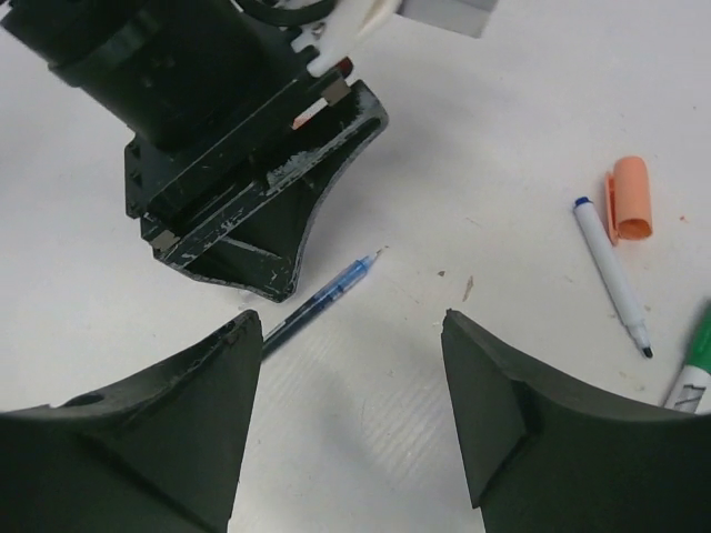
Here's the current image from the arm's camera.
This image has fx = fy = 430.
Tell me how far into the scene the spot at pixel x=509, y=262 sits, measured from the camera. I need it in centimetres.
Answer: roughly 23.3 cm
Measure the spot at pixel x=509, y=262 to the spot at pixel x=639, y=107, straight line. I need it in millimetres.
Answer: roughly 131 mm
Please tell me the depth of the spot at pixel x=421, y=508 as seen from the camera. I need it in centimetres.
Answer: roughly 19.3 cm
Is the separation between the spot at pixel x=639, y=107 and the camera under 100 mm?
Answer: no
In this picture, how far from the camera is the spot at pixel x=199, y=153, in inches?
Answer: roughly 5.7 in
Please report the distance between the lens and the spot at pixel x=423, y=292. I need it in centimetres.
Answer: roughly 23.5 cm
